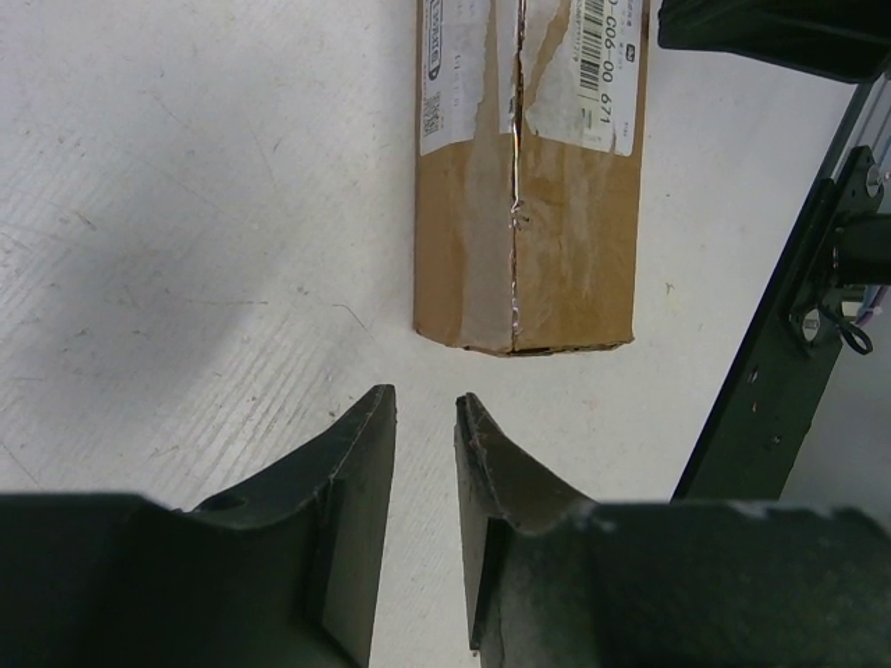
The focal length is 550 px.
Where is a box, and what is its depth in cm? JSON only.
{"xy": [531, 91], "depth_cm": 19.7}
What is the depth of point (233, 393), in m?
0.222
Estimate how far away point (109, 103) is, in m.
0.187
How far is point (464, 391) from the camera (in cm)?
28.5
